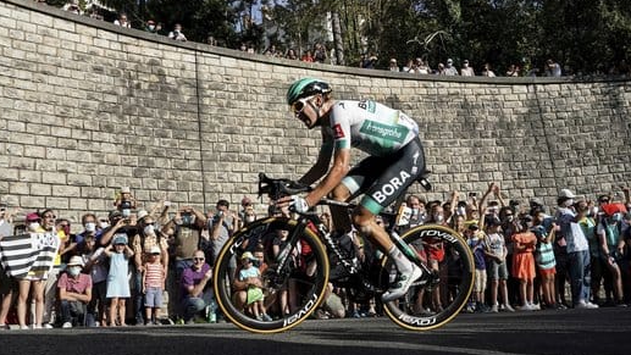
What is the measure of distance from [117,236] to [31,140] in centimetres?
821

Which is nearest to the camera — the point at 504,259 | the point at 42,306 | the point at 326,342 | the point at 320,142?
the point at 326,342

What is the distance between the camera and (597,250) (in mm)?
14299

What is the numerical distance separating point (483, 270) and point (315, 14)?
30414 millimetres

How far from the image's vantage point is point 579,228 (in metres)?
13.9

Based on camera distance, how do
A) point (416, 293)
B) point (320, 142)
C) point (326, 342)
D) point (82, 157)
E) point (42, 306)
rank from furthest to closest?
point (320, 142), point (82, 157), point (42, 306), point (416, 293), point (326, 342)

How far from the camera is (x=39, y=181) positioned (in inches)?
742

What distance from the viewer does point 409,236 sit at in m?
6.19

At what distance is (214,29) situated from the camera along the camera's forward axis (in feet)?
122

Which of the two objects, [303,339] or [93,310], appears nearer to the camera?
[303,339]

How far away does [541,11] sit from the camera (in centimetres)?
3665

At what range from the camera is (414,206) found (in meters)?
13.3

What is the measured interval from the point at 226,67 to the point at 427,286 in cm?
1993

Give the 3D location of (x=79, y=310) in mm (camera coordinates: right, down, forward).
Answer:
(-4099, 2319, 12190)

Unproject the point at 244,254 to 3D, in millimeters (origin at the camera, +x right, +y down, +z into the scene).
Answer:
(-575, 626, 5658)

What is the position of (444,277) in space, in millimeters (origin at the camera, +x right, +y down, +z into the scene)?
(1191, 921, 6326)

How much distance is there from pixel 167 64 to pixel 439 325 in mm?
19390

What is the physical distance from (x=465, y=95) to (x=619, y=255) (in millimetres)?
16122

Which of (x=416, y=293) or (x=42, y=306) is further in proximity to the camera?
(x=42, y=306)

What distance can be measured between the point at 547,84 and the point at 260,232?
2761 cm

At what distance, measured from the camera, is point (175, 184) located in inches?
860

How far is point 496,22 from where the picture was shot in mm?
38625

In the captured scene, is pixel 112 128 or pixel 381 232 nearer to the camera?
pixel 381 232
